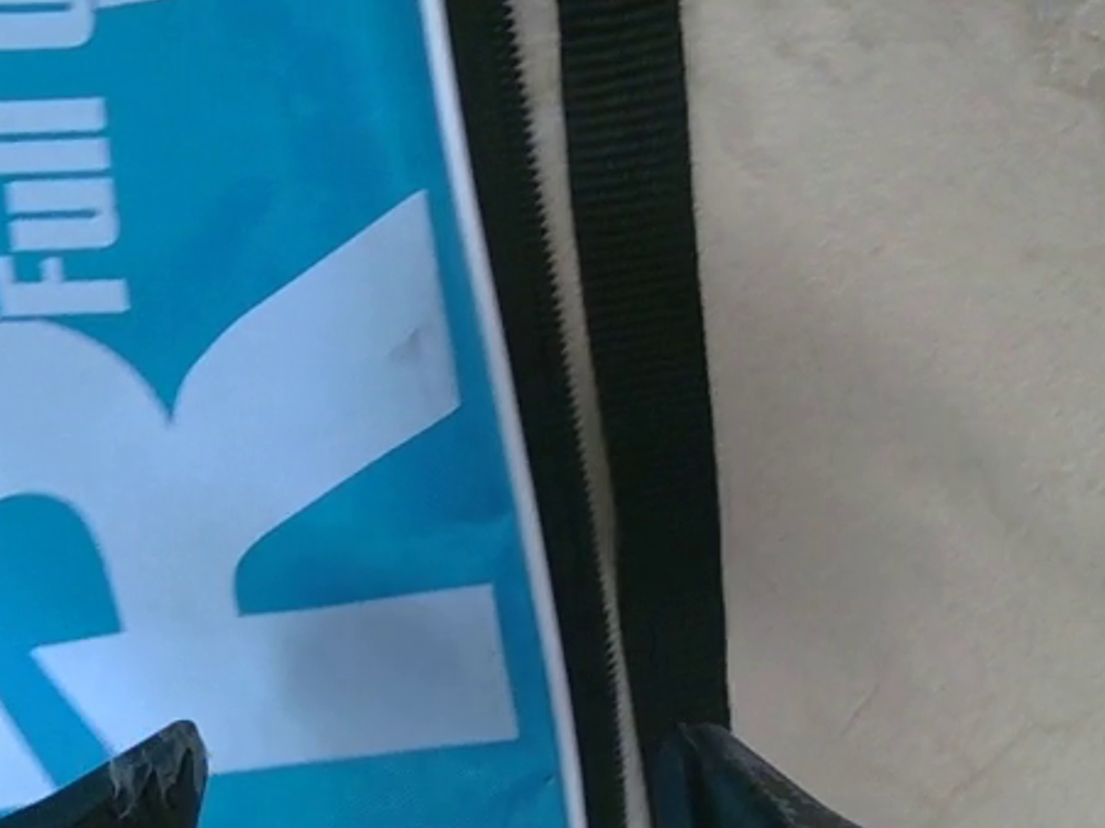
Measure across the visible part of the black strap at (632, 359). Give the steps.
Real size ~ 1.9 cm
Edges: (591, 363), (706, 354)
Apparent size = sqrt((706 - 591)**2 + (363 - 354)**2) = 115 px
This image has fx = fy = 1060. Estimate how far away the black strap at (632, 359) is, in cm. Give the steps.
Distance from the camera = focal length * real size / apparent size = 1060 * 1.9 / 115 = 17.5 cm
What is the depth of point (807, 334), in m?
0.17
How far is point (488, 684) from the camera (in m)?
0.17
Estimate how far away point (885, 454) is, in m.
0.18
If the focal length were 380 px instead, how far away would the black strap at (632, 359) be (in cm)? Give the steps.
Distance from the camera = focal length * real size / apparent size = 380 * 1.9 / 115 = 6.3 cm
